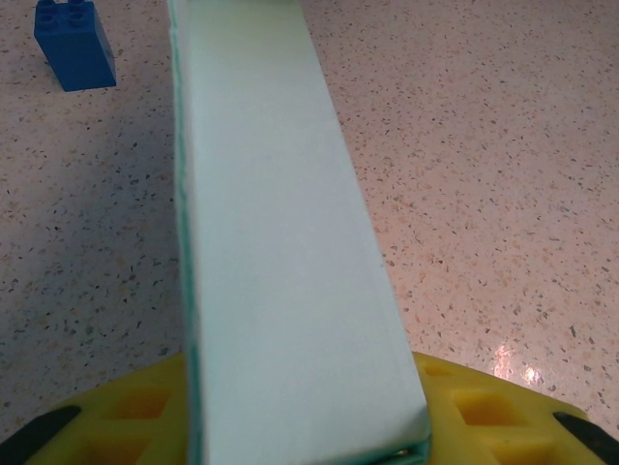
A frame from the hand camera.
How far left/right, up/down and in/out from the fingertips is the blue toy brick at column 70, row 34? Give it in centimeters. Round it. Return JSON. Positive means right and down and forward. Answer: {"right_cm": -14, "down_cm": -8, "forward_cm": 17}
